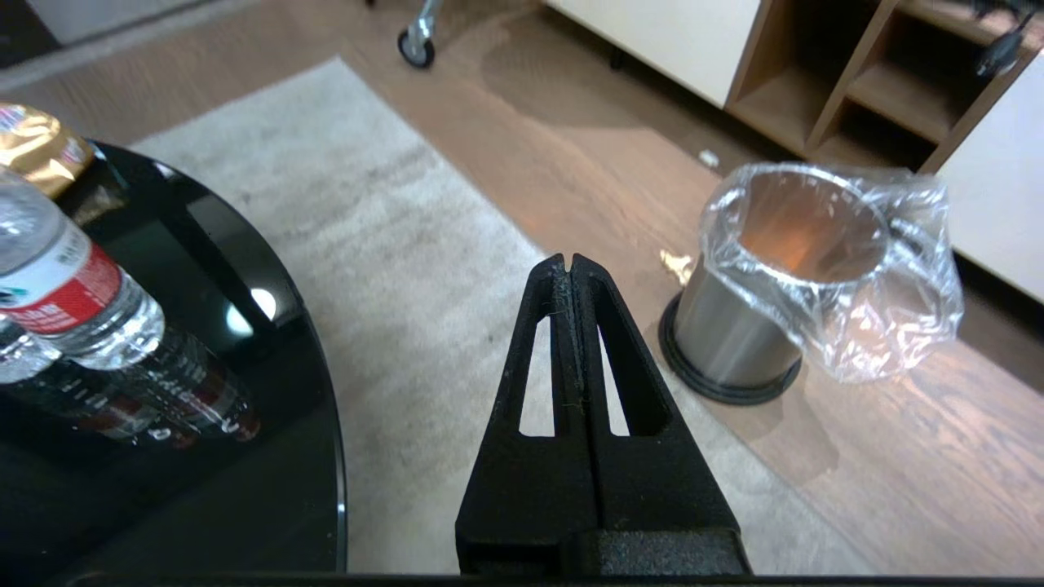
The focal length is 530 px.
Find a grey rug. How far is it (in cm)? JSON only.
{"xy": [408, 258], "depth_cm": 102.1}
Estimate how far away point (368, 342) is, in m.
0.916
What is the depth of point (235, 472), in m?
0.341
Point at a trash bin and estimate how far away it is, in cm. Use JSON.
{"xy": [806, 259], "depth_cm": 76.6}
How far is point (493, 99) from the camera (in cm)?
128.6
